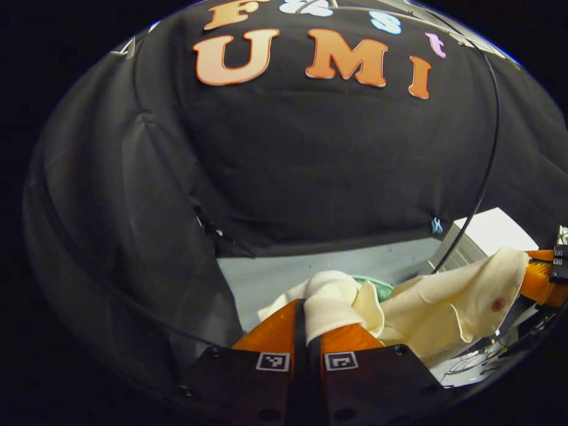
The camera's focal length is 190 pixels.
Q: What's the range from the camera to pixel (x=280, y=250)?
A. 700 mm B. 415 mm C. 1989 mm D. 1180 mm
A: D
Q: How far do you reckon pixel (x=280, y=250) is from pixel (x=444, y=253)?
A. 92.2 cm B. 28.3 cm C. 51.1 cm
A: A
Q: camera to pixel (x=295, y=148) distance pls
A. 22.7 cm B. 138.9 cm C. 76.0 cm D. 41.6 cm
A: C
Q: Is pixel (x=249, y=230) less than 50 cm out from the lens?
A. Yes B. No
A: B
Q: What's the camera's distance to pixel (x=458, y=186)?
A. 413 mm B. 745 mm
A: B
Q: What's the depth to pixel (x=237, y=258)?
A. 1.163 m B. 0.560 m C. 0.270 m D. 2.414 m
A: A
